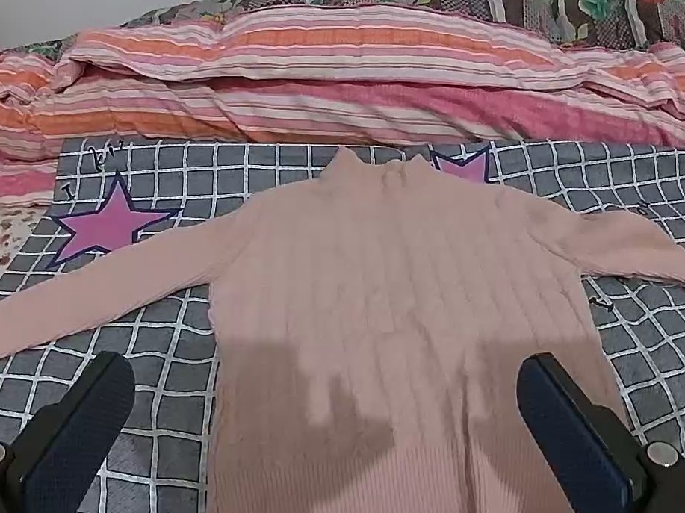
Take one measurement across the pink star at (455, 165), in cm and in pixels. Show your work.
Actual span ≈ 7.0 cm
Endpoints: (435, 166), (487, 165)
Span in pixels = √((487 − 435)² + (166 − 165)²) = 52 px
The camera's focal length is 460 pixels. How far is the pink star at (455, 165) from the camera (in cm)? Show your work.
Distance from the camera = focal length × actual span / span in pixels = 460 × 7.0 / 52 = 61.9 cm
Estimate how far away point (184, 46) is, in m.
0.63
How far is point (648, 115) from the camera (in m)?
0.56
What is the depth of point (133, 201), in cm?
58.6
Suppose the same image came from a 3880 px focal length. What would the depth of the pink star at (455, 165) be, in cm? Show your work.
Distance from the camera = focal length × actual span / span in pixels = 3880 × 7.0 / 52 = 522.3 cm
